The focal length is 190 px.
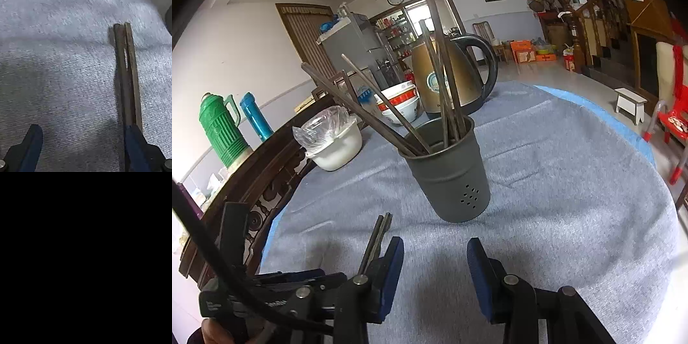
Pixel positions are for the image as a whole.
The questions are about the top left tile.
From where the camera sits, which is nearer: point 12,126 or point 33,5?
point 12,126

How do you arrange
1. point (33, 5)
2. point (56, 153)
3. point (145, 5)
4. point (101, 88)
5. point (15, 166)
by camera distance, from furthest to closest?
1. point (145, 5)
2. point (33, 5)
3. point (101, 88)
4. point (56, 153)
5. point (15, 166)

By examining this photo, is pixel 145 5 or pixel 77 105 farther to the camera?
pixel 145 5

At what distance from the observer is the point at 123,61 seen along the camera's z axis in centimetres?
16.4

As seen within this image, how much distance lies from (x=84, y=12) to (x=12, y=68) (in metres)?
0.095

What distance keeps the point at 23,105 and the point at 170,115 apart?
12.7 cm

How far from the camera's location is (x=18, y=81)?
5.57 inches

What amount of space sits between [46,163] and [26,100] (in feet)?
0.163

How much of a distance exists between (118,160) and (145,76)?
0.265ft

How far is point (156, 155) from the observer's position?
0.084 metres

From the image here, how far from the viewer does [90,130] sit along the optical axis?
5.45 inches

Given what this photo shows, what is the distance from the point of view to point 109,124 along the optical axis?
0.143 meters

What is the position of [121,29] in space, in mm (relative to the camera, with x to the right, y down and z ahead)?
(36, -56, 177)

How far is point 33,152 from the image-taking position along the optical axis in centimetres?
9.6

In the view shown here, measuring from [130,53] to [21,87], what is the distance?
0.327 ft

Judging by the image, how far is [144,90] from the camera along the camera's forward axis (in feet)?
0.529

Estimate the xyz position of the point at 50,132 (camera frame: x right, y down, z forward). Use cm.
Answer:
(-2.6, 3.4, 13.2)

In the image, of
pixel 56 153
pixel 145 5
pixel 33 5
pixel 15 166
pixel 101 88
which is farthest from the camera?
pixel 145 5

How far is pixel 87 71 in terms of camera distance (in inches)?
6.15

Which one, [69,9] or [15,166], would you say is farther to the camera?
[69,9]

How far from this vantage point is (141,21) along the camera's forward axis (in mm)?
197

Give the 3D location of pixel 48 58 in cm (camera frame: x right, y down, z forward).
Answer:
(-3.2, -2.3, 15.3)

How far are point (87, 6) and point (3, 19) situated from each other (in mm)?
90
